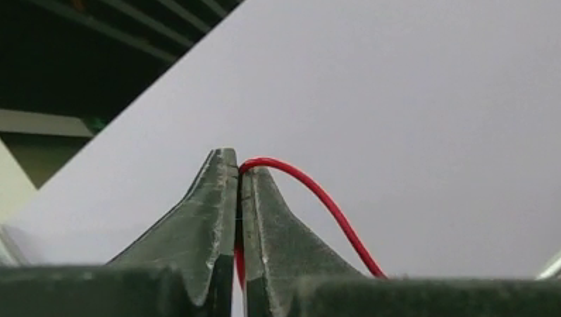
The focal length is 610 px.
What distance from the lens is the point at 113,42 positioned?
127.04 inches

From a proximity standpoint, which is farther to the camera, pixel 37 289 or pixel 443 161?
pixel 443 161

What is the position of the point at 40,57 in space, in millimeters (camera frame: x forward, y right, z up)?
(2871, -1176, 495)

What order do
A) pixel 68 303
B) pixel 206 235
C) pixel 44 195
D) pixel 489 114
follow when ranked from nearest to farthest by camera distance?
pixel 68 303
pixel 206 235
pixel 489 114
pixel 44 195

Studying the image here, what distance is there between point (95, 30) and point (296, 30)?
2.52 meters

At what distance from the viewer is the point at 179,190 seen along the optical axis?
0.74 meters

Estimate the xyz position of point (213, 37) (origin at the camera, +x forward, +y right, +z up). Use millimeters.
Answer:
(728, -82, 148)

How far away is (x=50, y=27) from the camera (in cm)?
273.6

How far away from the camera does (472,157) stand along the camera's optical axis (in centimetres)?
68.9

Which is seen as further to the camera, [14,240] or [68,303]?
[14,240]

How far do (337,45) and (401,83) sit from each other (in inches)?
3.34

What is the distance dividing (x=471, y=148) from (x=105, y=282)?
69.1 cm

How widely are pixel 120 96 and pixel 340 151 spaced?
10.625ft

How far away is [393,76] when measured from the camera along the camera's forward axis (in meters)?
0.70

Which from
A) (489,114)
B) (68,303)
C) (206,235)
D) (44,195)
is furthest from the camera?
(44,195)

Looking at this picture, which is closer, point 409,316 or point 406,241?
point 409,316

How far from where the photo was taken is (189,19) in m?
3.52

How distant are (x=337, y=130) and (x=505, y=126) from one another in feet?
0.60

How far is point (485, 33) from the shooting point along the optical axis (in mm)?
685

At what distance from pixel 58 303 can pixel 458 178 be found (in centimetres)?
69.0

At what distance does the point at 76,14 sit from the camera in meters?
2.72

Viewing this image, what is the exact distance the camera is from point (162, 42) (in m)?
3.53

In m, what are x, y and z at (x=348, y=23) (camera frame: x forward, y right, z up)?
(0.706, 0.079, 0.159)
